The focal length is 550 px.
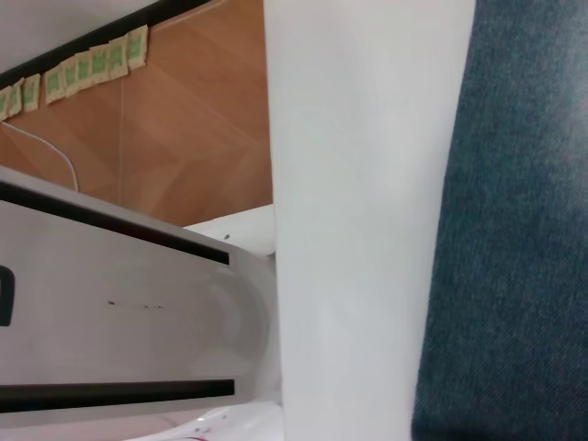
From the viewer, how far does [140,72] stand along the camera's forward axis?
4.473 ft

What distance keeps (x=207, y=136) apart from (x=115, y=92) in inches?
13.03

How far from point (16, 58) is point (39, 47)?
0.087 meters

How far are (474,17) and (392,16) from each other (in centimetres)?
3.5

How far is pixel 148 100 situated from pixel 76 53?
30.5 centimetres

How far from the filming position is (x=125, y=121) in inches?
53.16

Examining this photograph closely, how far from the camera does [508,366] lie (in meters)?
0.230

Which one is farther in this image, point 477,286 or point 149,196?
point 149,196

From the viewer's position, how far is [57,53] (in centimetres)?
147.9

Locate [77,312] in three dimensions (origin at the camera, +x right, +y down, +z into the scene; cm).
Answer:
(-17.1, 7.0, 43.2)

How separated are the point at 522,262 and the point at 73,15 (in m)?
1.391

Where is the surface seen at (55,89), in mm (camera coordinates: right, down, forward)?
(-646, -352, 1488)

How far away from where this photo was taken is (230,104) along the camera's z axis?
3.979 ft

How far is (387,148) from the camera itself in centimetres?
23.9

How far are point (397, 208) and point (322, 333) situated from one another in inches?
2.45

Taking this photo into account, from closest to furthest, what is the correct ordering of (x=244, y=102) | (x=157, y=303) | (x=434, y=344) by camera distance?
1. (x=434, y=344)
2. (x=157, y=303)
3. (x=244, y=102)

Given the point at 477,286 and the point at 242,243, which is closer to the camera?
the point at 477,286

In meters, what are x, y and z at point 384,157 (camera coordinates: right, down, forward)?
(0.037, -0.028, 0.239)

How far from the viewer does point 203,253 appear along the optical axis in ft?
1.995

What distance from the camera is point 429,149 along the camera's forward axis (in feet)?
0.769

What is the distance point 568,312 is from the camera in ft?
0.739

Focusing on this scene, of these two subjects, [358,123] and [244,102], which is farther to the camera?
[244,102]

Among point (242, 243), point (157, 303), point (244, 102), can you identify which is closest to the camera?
point (157, 303)
